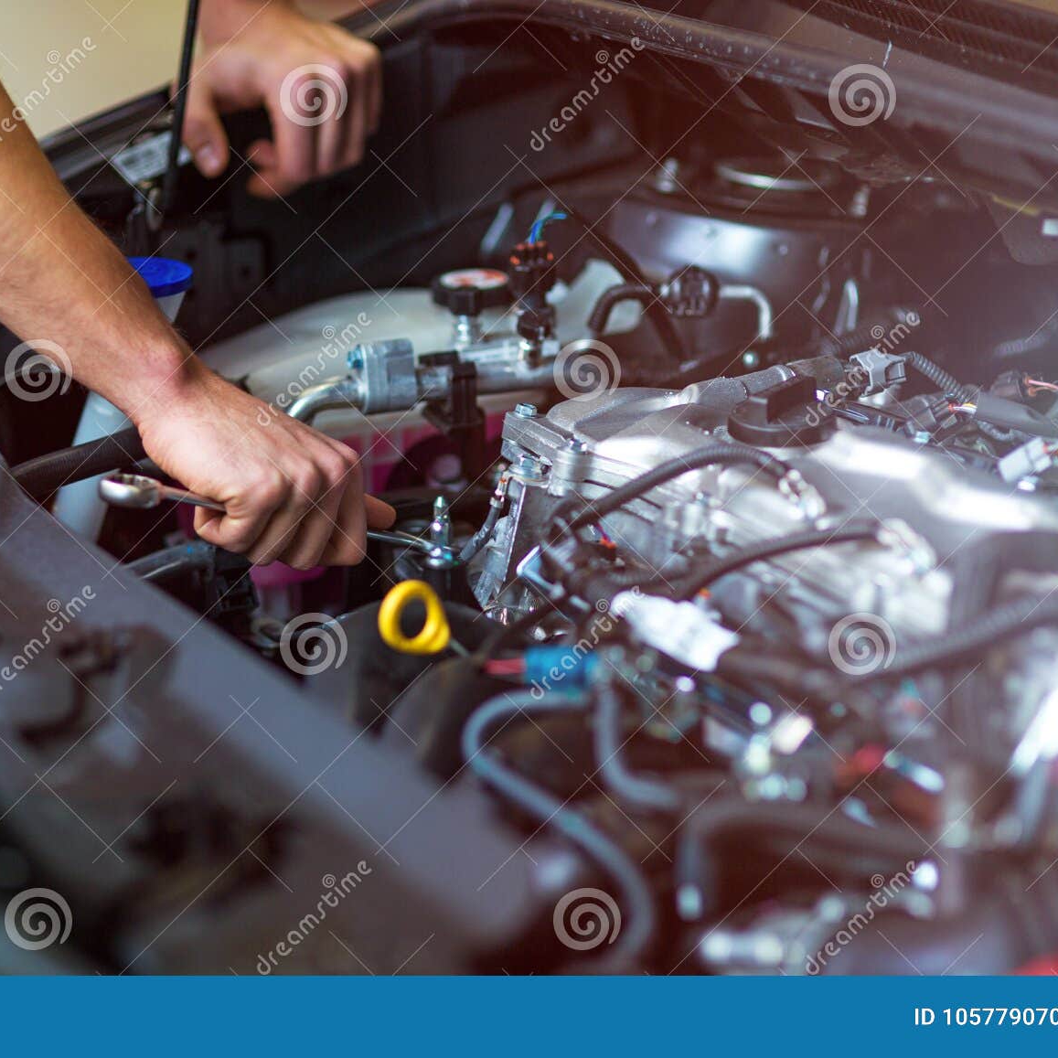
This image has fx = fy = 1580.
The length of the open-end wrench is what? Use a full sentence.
Along its longest axis, the open-end wrench measures 6.1 inches.
